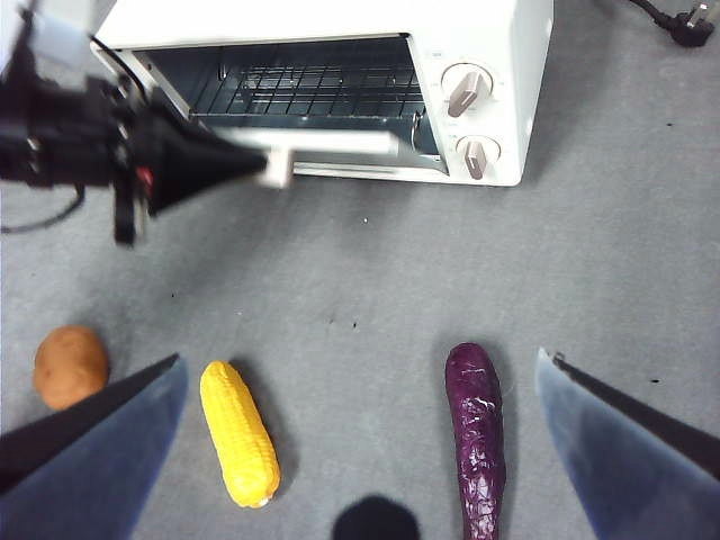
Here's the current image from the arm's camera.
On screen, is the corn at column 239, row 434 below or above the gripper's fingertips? The corn at column 239, row 434 appears below the gripper's fingertips in the photo.
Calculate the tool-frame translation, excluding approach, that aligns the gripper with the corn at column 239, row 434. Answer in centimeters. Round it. It's 11cm to the left and 20cm down in the gripper's frame.
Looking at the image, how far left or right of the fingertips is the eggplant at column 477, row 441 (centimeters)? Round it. 8cm to the right, approximately.
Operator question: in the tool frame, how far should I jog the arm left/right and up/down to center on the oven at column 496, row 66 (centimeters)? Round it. To center the oven at column 496, row 66 on the tool axis, the gripper moves 9cm to the right and 7cm up.
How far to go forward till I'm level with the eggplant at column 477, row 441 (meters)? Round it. About 0.18m.
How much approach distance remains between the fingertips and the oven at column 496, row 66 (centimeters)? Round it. 25cm in the pointing direction.
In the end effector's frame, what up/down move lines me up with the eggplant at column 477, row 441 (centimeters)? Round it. It's 18cm down in the gripper's frame.
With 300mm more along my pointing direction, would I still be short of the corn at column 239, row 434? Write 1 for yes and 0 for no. 0
